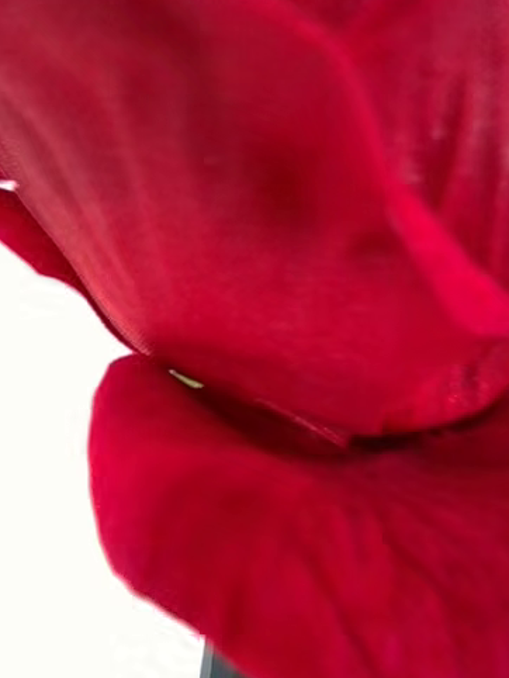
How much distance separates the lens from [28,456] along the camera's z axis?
27.2cm

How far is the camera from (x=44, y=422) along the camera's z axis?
27.4 cm

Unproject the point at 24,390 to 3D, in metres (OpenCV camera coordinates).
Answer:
(-0.114, 0.026, 0.274)

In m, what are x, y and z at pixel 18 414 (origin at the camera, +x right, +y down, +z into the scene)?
(-0.117, 0.038, 0.273)

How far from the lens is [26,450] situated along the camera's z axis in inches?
10.72

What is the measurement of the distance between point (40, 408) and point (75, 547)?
2.83 inches

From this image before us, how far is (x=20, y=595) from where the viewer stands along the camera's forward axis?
26.8cm

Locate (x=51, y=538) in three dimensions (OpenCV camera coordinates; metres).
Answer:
(-0.101, 0.099, 0.271)

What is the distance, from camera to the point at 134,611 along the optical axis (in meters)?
0.272

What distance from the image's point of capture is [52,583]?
27.0 centimetres

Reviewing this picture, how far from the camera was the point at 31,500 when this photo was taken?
0.271m

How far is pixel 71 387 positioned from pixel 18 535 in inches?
3.06

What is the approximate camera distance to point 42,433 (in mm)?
273

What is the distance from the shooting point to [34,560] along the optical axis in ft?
0.884
